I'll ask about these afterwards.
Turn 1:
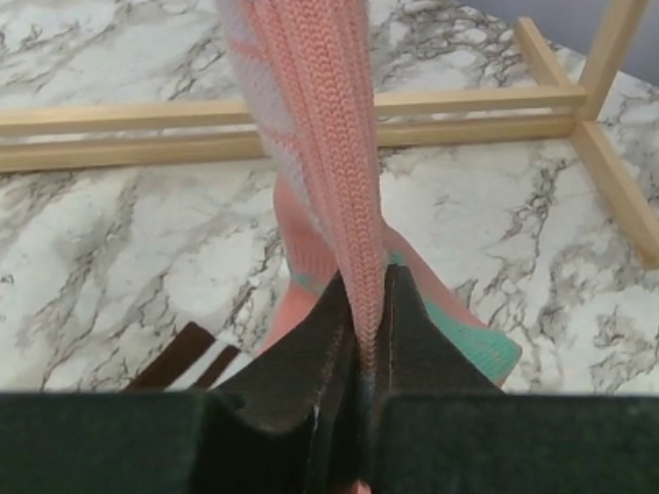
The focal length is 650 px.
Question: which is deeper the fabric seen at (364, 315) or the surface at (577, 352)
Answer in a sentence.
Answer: The surface at (577, 352) is farther.

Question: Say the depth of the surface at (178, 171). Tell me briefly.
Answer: 17.3 inches.

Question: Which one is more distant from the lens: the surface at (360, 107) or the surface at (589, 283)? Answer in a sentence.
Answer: That would be the surface at (589, 283).

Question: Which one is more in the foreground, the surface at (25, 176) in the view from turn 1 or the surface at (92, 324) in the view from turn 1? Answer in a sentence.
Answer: The surface at (92, 324) in the view from turn 1 is the nearer one.

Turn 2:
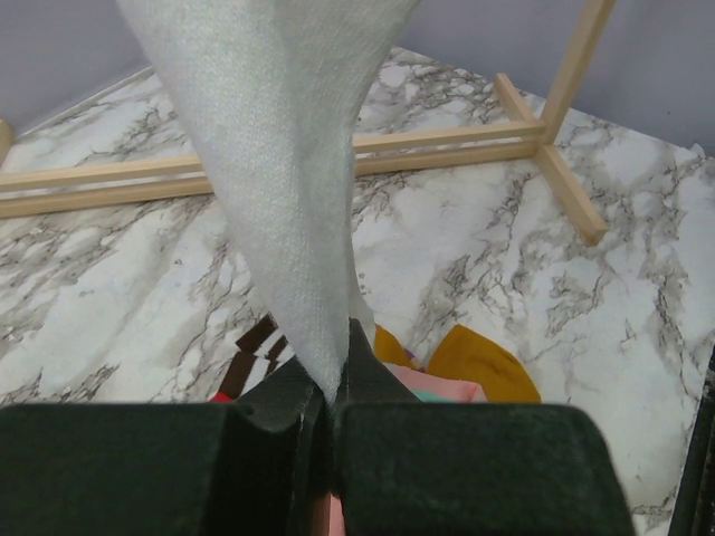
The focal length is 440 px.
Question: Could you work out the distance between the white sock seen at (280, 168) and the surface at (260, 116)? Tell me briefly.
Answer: Around 0.4 inches.

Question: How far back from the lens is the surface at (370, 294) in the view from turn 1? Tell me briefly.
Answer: 4.4 inches, roughly.

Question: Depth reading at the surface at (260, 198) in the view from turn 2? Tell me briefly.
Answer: 3.1 inches or so.

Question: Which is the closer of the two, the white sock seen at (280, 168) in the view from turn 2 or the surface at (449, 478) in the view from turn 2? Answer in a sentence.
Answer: It looks like the surface at (449, 478) in the view from turn 2 is nearer.

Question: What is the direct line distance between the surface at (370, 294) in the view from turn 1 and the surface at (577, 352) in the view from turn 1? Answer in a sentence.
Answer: That's roughly 11.3 inches.

